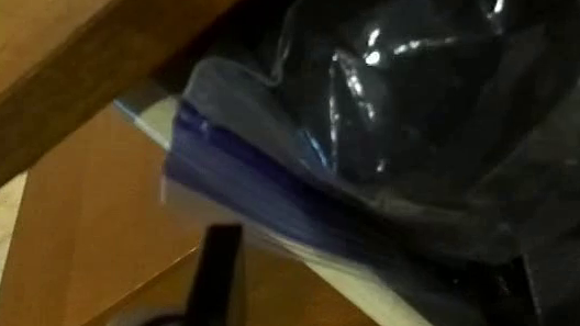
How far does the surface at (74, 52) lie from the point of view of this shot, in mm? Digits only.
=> 154
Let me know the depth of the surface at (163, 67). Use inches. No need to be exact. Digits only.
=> 7
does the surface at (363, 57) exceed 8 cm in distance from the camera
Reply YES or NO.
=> YES
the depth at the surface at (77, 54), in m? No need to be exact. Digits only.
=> 0.15
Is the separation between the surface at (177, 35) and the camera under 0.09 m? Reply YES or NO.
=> NO
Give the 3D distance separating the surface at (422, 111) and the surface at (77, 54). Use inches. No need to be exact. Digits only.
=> 3
